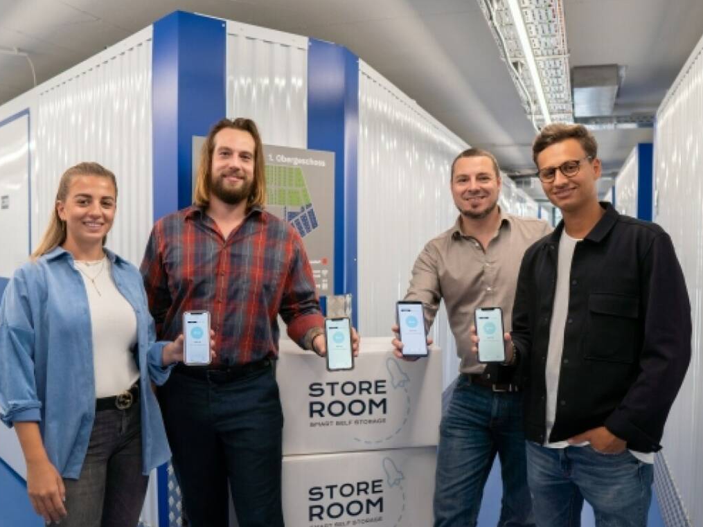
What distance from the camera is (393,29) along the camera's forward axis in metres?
5.12

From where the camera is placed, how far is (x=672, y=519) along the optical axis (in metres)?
3.68

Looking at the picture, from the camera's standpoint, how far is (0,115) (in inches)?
185

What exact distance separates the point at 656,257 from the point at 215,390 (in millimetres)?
1451

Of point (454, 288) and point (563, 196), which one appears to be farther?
point (454, 288)

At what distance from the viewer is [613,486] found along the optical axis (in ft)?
6.18

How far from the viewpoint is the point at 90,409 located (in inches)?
75.6

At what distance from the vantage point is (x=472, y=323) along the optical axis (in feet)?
8.27

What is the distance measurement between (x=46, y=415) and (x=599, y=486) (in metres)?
1.67

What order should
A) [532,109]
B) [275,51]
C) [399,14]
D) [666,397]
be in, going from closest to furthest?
[666,397] < [275,51] < [399,14] < [532,109]

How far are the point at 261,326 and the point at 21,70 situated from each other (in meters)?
5.43

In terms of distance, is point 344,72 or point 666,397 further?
point 344,72

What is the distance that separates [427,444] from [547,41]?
3419 millimetres

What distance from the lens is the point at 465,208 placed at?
8.37ft

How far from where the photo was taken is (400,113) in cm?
488

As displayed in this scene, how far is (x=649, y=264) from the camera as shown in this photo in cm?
184

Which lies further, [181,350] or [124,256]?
[124,256]

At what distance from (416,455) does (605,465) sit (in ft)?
2.57

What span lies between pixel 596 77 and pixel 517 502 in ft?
16.4

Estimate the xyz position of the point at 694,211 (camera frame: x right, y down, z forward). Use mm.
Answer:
(1842, -279, 3468)

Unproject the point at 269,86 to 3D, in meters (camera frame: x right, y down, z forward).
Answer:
(-0.44, -0.93, 3.36)

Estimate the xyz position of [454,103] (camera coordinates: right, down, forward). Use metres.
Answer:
(1.24, -1.94, 7.76)

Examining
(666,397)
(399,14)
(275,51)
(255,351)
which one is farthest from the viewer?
(399,14)
